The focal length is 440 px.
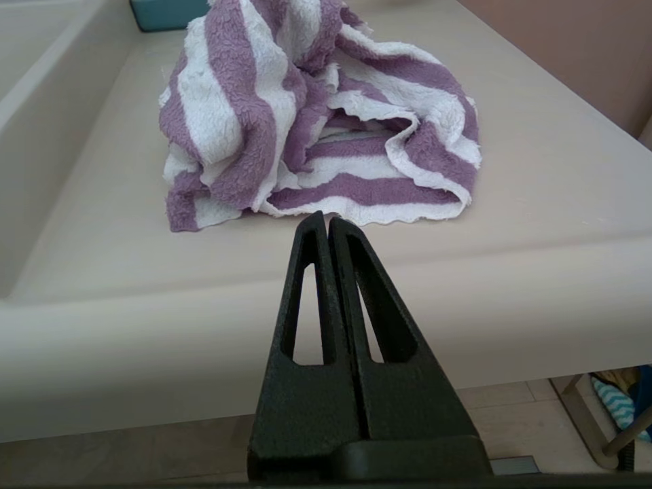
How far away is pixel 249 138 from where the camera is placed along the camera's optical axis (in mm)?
217

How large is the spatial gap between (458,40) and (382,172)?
9.37 inches

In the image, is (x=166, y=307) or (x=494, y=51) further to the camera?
(x=494, y=51)

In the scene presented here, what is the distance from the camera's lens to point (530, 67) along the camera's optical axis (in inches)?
15.17

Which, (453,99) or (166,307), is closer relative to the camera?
(166,307)

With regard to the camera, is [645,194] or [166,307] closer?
[166,307]

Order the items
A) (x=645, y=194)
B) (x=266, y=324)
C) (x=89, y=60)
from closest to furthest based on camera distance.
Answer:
1. (x=266, y=324)
2. (x=645, y=194)
3. (x=89, y=60)

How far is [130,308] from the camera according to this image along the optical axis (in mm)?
205

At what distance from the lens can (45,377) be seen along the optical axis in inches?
7.85

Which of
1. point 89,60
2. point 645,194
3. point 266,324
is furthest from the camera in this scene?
point 89,60

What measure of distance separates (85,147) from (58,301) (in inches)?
5.87

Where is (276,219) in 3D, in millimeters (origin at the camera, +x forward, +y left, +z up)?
(246, 29, 14)

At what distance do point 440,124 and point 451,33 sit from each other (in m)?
0.219

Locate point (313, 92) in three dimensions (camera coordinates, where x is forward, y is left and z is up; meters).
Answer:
(0.268, 0.008, 0.093)

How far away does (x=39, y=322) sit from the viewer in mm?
202

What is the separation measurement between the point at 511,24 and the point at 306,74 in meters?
0.447

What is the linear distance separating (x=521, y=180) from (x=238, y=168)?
0.559 ft

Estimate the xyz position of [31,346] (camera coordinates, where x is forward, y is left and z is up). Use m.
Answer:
(0.198, 0.140, -0.048)

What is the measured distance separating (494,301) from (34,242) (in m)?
0.250

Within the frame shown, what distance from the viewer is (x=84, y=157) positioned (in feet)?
0.994

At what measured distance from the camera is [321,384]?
0.252 feet

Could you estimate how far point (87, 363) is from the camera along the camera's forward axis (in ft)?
0.655

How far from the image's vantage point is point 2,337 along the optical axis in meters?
0.198
